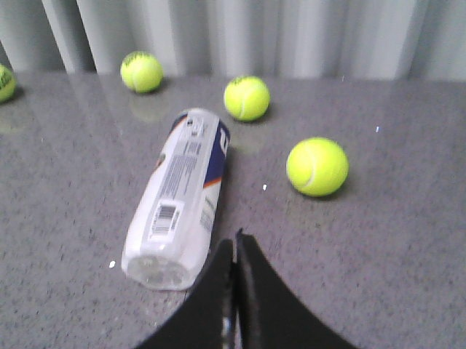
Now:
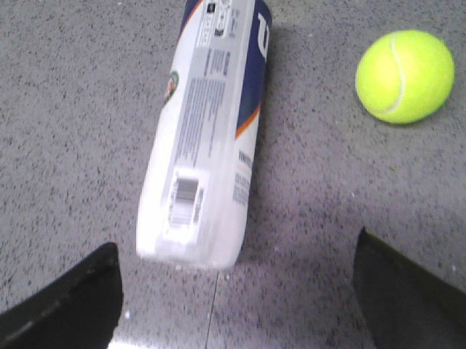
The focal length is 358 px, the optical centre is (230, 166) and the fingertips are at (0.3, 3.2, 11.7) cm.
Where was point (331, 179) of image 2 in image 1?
[274, 233]
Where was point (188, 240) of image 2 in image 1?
[166, 240]
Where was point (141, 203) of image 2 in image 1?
[131, 224]
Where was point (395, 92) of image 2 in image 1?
[310, 171]
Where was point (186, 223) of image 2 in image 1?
[166, 230]
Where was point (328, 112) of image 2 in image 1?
[271, 193]
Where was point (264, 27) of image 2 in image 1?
[224, 138]
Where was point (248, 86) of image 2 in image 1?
[213, 164]
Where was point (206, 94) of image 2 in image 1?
[184, 162]
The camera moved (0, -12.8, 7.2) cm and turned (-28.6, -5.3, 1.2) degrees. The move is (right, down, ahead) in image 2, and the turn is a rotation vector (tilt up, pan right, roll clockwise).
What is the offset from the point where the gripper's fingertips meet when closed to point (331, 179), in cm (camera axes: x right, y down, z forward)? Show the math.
In image 1: (274, 233)
Lens distortion: small
With the camera's turn undone = (274, 233) rotated by (28.6, 5.3, -1.2) degrees = (310, 48)
Parallax in y = 48 − 179 = -131 px
Pixels from centre = 48 − 166 = -118 px
Depth = (focal length × move down − pixels from centre × move ahead) ÷ parallax = (358 × (-12.8) − (-118) × 7.2) ÷ (-131) = (-4582.4 − (-849.6)) ÷ (-131) = -3732.8 ÷ (-131) = 28.5 cm
Right of the camera = (x − centre x) × depth ÷ focal length = (331 − 230) × 28.5 ÷ 358 = 8.0 cm
Down from the camera = (y − centre y) × depth ÷ focal length = (179 − 166) × 28.5 ÷ 358 = 1.0 cm
From the fingertips = (right, down, depth) − fingertips = (8.0, 1.0, 28.5) − (0.3, 3.2, 11.7) = (7.7, -2.2, 16.8) cm
If I closed now, would that point be between the fingertips? no
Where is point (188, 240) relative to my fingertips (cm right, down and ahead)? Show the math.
In image 1: (166, 240)
Lens distortion: small
With the camera's turn undone = (166, 240) rotated by (28.6, 5.3, -1.2) degrees = (199, 58)
Parallax in y = 58 − 240 = -182 px
Pixels from centre = 58 − 166 = -108 px
Depth = (focal length × move down − pixels from centre × move ahead) ÷ parallax = (358 × (-12.8) − (-108) × 7.2) ÷ (-182) = (-4582.4 − (-777.6)) ÷ (-182) = -3804.8 ÷ (-182) = 20.9 cm
Right of the camera = (x − centre x) × depth ÷ focal length = (188 − 230) × 20.9 ÷ 358 = -2.5 cm
Down from the camera = (y − centre y) × depth ÷ focal length = (240 − 166) × 20.9 ÷ 358 = 4.3 cm
From the fingertips = (right, down, depth) − fingertips = (-2.5, 4.3, 20.9) − (0.3, 3.2, 11.7) = (-2.8, 1.1, 9.2) cm
If I closed now, would that point be between the fingertips? no
